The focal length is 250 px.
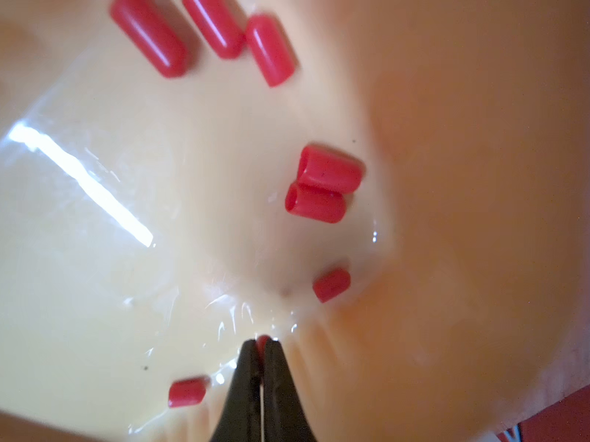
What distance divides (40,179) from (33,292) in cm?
4.4

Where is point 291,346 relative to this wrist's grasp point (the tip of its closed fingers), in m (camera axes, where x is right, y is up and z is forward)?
(0.007, -0.011, 0.033)

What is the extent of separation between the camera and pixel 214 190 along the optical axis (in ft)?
0.289

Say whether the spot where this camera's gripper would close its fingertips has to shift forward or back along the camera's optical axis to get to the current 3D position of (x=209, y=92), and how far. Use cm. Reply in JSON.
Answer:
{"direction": "back", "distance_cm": 2.1}

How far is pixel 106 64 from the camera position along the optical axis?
0.063 m

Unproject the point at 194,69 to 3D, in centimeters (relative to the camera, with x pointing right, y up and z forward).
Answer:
(-3.0, 4.2, 7.0)

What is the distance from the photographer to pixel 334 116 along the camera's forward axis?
0.089m

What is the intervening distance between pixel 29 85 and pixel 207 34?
0.050 metres

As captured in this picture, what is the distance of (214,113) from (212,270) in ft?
0.193

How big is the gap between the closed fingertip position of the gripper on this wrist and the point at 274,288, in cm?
2.9

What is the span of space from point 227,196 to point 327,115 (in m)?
0.045

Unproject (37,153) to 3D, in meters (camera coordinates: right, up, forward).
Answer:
(-0.078, 0.019, 0.067)

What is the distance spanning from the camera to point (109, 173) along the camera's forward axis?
75mm

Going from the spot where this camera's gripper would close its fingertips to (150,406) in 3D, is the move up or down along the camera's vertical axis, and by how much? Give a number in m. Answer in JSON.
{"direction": "down", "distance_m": 0.046}

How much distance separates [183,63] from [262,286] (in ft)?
0.282

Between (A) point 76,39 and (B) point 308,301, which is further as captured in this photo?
(B) point 308,301

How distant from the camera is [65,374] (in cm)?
10.4

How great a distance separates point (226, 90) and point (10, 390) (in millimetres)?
154

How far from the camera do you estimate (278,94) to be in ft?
0.264

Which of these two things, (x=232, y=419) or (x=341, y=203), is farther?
(x=341, y=203)

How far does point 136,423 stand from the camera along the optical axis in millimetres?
132

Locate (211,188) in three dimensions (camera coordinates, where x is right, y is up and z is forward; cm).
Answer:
(-3.1, 1.1, 8.7)

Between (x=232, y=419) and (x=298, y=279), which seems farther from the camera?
(x=298, y=279)

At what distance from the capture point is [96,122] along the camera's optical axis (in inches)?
2.68

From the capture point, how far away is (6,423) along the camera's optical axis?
106 mm
